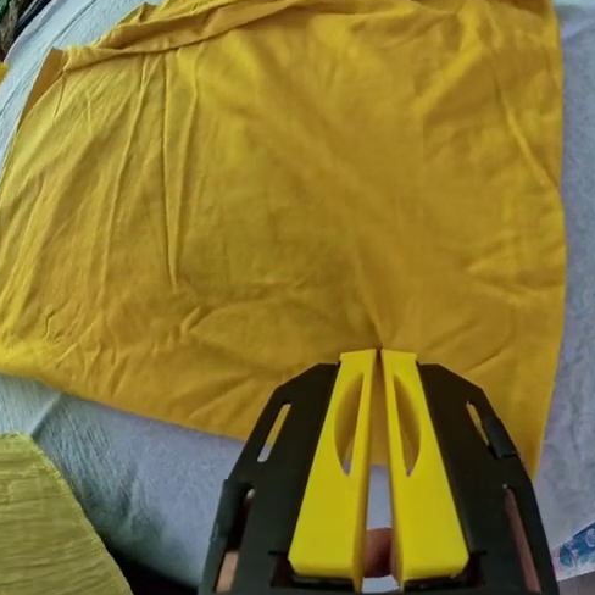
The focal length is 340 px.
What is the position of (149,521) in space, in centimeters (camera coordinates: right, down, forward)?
(-13.5, 17.3, 23.6)

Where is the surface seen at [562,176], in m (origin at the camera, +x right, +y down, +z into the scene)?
(0.161, -0.088, 0.170)

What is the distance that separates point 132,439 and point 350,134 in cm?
27.0

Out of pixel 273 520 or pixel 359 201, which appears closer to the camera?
pixel 273 520

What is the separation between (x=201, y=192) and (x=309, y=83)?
0.108 m

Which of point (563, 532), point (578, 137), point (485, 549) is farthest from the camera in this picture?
point (578, 137)

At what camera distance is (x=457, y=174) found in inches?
7.36

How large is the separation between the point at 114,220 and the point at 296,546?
0.967ft

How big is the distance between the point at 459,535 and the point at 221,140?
0.272 metres

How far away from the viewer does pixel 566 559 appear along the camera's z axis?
0.129 m

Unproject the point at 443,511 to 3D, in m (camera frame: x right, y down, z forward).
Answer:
(0.029, 0.044, 0.056)

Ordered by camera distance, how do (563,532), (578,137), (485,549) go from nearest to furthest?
1. (485,549)
2. (563,532)
3. (578,137)

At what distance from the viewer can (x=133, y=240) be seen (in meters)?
0.264

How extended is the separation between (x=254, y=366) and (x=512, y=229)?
6.99 inches

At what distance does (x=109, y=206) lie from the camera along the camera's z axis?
0.282 metres

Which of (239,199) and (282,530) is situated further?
(239,199)

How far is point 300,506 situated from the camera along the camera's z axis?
0.064 meters

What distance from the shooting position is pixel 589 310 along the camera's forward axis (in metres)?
0.153

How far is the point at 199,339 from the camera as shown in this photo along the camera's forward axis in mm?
230

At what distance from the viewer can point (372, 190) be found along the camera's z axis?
0.203m

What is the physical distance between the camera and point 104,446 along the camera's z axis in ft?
0.842

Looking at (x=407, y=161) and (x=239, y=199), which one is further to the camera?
(x=239, y=199)

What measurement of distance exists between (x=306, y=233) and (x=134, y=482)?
0.767 ft
